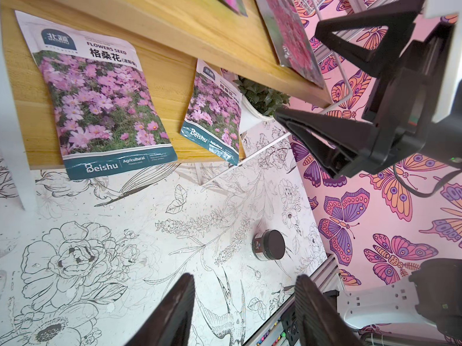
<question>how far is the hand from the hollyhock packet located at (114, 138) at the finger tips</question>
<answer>Distance is 205 millimeters.</answer>
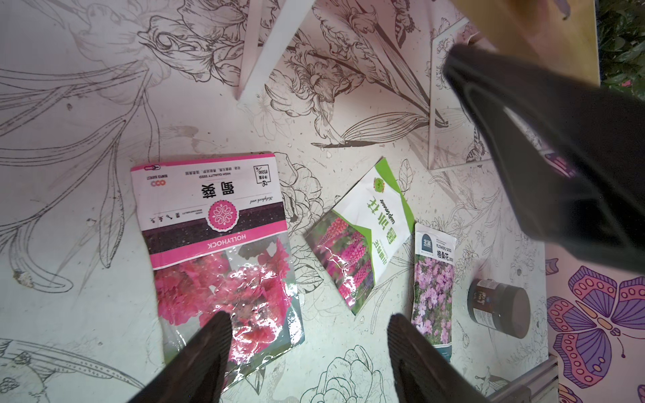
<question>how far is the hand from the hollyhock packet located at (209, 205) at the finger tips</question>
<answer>Distance is 126 millimeters.</answer>
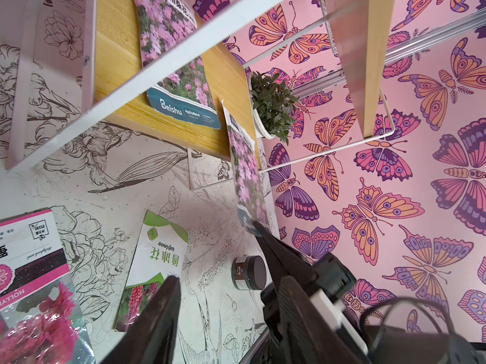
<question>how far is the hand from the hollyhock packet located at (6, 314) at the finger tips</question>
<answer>Distance is 241 millimeters.</answer>
